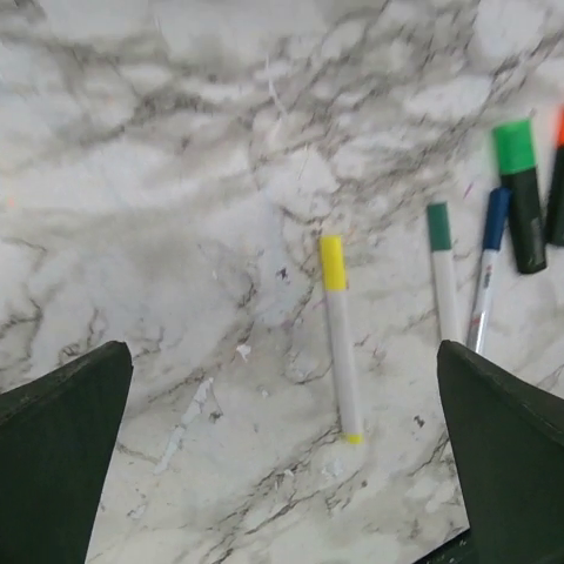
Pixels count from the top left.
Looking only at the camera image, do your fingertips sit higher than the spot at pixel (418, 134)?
no
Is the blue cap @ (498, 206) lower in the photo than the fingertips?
no
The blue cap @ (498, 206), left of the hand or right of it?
right
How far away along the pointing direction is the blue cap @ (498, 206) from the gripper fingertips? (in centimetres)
17.7
